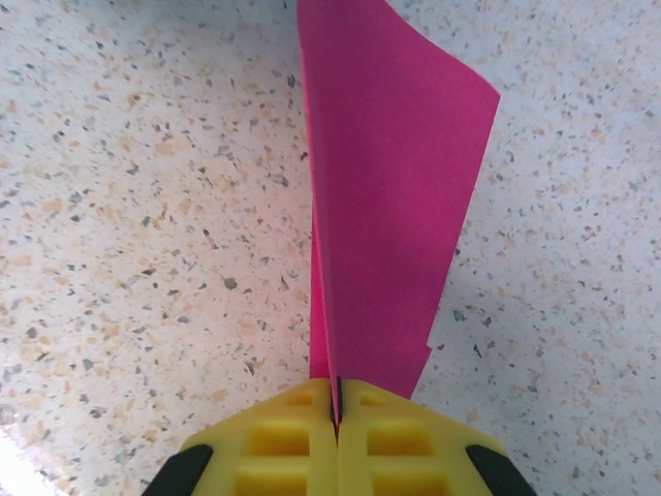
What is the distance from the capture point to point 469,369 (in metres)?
0.123

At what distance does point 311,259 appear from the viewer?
4.89 inches

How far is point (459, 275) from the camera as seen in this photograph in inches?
5.20

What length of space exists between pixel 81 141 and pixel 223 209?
0.048 metres

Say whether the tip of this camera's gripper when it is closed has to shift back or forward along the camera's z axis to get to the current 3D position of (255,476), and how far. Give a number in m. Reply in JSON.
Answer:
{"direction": "back", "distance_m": 0.037}

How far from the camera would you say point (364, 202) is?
0.434 ft

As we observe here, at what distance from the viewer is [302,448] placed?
0.225 feet

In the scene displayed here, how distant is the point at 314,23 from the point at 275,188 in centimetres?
6.9

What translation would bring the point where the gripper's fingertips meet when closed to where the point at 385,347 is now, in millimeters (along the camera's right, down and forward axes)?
(15, -6, 27)

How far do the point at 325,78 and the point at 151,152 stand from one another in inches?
2.55

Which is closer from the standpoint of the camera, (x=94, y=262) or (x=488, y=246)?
(x=94, y=262)

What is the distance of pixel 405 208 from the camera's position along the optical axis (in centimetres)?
13.5

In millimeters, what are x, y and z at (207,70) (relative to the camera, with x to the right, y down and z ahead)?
(-43, -62, 137)

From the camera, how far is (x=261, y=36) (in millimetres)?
145

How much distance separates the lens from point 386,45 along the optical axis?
0.153m

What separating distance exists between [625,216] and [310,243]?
121 mm

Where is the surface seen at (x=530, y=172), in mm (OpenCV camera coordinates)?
(74, -30, 150)

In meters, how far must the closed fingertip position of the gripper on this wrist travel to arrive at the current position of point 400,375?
0.032

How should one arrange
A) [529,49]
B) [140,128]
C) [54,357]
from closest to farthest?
1. [54,357]
2. [140,128]
3. [529,49]

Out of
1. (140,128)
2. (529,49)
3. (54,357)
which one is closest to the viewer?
(54,357)

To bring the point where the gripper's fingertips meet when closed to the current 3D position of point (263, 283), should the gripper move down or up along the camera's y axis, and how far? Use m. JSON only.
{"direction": "up", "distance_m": 0.025}

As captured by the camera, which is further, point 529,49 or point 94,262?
point 529,49

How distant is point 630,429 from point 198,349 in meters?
0.136

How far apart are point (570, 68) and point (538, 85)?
2.0cm

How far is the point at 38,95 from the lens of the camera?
12.3 centimetres

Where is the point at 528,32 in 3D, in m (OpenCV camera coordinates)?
(0.084, -0.094, 0.171)

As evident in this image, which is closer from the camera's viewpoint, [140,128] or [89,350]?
[89,350]
